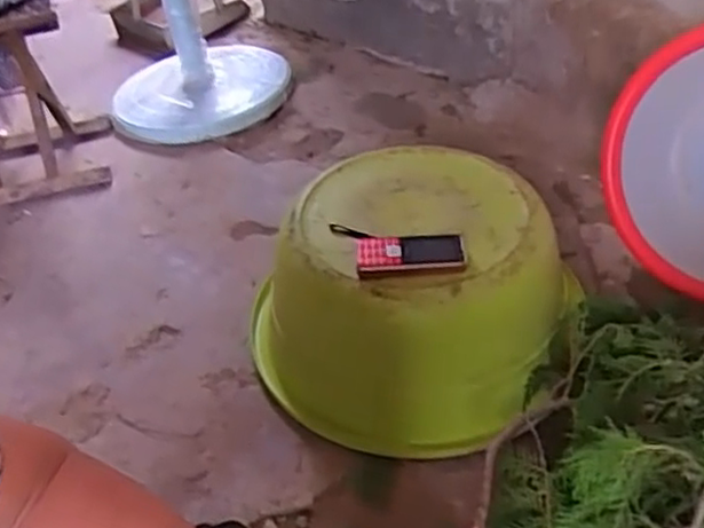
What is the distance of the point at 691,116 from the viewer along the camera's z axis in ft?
3.613

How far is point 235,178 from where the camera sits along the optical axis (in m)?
1.354

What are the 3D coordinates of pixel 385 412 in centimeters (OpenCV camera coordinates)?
(3.8, 17.3, 90.8)

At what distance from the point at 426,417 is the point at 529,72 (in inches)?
27.12

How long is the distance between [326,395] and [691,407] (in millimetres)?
400

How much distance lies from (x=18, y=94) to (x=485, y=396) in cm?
102.0

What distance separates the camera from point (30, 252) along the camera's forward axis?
1.270 m

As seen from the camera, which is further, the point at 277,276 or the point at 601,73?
the point at 601,73

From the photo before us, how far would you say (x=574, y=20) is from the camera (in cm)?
121.1

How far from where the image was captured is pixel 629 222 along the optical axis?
1.087 metres

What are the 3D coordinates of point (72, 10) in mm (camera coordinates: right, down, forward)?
(-732, -662, 1975)

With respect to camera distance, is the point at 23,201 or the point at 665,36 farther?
the point at 23,201

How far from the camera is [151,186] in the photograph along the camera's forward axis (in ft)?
4.474

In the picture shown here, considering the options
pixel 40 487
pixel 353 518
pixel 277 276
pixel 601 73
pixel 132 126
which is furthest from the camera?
pixel 132 126

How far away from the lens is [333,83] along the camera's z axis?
1537 mm

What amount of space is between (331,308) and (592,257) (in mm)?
429

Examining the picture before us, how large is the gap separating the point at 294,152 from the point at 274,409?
0.601 metres

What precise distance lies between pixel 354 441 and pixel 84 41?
1390 mm

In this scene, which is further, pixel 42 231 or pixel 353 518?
pixel 42 231

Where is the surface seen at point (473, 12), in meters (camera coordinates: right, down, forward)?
(0.215, -0.445, 1.342)

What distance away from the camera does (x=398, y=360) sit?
874 mm

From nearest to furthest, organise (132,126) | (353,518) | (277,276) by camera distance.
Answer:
1. (353,518)
2. (277,276)
3. (132,126)

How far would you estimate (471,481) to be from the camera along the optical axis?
0.879 metres
